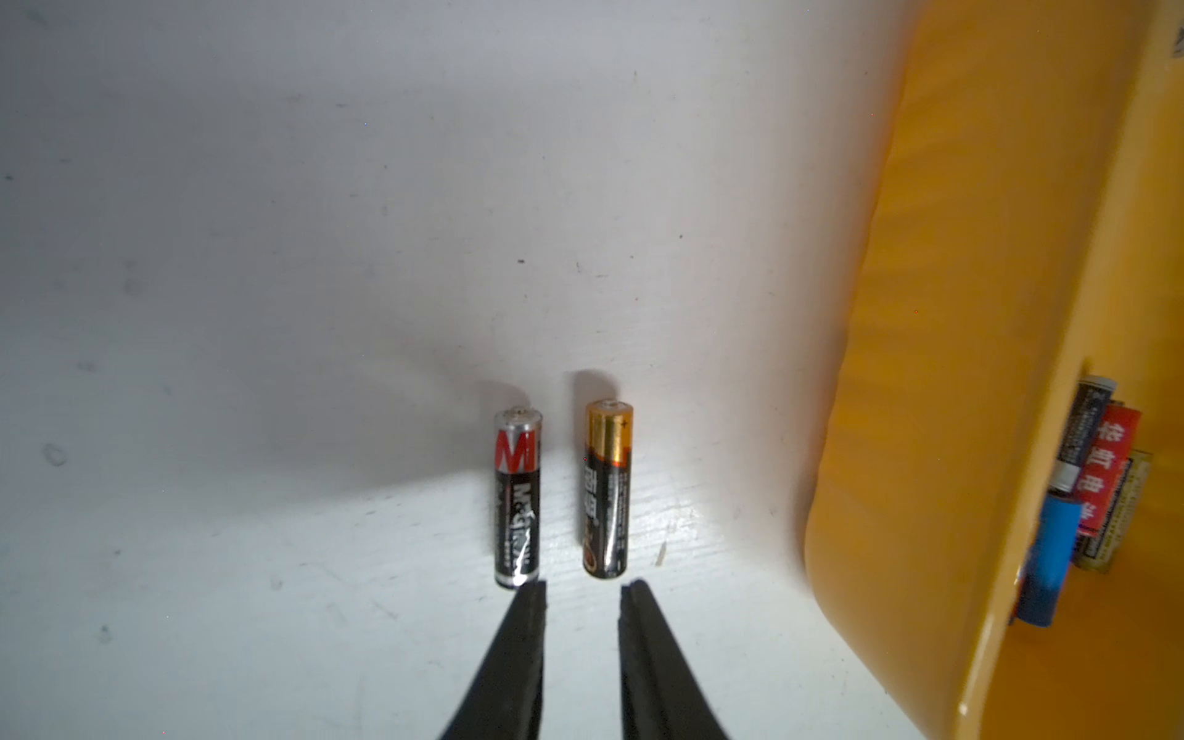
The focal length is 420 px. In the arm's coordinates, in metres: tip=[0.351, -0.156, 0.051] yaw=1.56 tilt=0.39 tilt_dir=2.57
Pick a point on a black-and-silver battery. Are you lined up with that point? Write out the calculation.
Black-and-silver battery: at (517, 506)
Spot straight below the gripper: (561, 516)
Error right in the image ≈ -0.014 m
Error up in the image ≈ 0.010 m
Image right, in the arm's axes = (cos(yaw), sin(yaw)) = (cos(1.56), sin(1.56)) = (0.011, 1.000)
Image up, in the arm's axes = (-sin(yaw), cos(yaw)) = (-1.000, 0.011)
Move = error right · image right + error up · image up = -0.014 · (0.011, 1.000) + 0.010 · (-1.000, 0.011) = (-0.010, -0.014) m
New position = tip + move = (0.351, -0.156) + (-0.010, -0.014) = (0.341, -0.170) m
Distance to move = √((-0.010)² + (-0.014)²) = 0.017 m
Lined up (within 0.02 m)? 0.017 < 0.02, so yes
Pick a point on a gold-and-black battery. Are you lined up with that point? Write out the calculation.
Gold-and-black battery: at (606, 491)
Spot straight below the gripper: (561, 516)
Error right in the image ≈ 0.012 m
Error up in the image ≈ 0.012 m
Image right, in the arm's axes = (cos(yaw), sin(yaw)) = (cos(1.56), sin(1.56)) = (0.011, 1.000)
Image up, in the arm's axes = (-sin(yaw), cos(yaw)) = (-1.000, 0.011)
Move = error right · image right + error up · image up = 0.012 · (0.011, 1.000) + 0.012 · (-1.000, 0.011) = (-0.012, 0.012) m
New position = tip + move = (0.351, -0.156) + (-0.012, 0.012) = (0.339, -0.144) m
Distance to move = √((-0.012)² + 0.012²) = 0.017 m
Lined up (within 0.02 m)? 0.017 < 0.02, so yes
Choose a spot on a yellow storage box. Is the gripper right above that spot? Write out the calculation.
Yellow storage box: at (929, 384)
Spot straight below the gripper: (561, 516)
Error right in the image ≈ 0.085 m
Error up in the image ≈ 0.044 m
Image right, in the arm's axes = (cos(yaw), sin(yaw)) = (cos(1.56), sin(1.56)) = (0.011, 1.000)
Image up, in the arm's axes = (-sin(yaw), cos(yaw)) = (-1.000, 0.011)
Move = error right · image right + error up · image up = 0.085 · (0.011, 1.000) + 0.044 · (-1.000, 0.011) = (-0.043, 0.085) m
New position = tip + move = (0.351, -0.156) + (-0.043, 0.085) = (0.308, -0.071) m
Distance to move = √((-0.043)² + 0.085²) = 0.095 m
Lined up (within 0.02 m)? 0.095 ≥ 0.02, so no
